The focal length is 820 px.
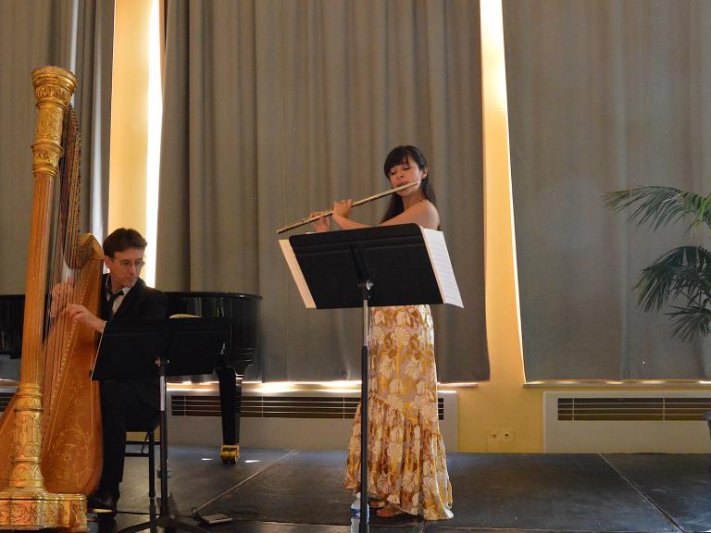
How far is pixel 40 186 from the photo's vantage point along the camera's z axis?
8.29ft

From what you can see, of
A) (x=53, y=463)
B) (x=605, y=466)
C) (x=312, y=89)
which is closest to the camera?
(x=53, y=463)

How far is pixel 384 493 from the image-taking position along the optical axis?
3.04 m

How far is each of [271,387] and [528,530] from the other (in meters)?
2.26

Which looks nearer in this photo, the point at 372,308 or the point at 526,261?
the point at 372,308

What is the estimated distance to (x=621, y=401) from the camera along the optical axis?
452 centimetres

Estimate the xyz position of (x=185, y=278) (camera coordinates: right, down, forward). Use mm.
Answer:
(-1035, 76, 4947)

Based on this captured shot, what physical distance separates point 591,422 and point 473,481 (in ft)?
3.56

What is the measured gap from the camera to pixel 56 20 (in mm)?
5246

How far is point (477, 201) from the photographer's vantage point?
4.65m

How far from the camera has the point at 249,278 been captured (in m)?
4.89

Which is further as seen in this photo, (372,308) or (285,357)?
(285,357)

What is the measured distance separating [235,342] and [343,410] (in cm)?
98

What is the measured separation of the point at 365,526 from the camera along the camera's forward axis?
7.96ft

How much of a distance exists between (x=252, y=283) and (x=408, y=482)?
2.16 metres

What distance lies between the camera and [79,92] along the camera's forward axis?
5.13 m

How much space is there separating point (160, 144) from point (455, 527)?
311 cm

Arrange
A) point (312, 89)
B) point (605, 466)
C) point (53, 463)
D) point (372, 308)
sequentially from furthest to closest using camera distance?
point (312, 89)
point (605, 466)
point (372, 308)
point (53, 463)

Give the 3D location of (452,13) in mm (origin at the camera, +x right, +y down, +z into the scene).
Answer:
(557, -1462, 4772)

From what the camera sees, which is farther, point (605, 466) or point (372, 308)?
point (605, 466)

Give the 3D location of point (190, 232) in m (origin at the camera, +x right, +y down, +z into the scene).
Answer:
(-1.01, -0.21, 4.94)

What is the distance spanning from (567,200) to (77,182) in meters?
2.86

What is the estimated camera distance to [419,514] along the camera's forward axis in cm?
304
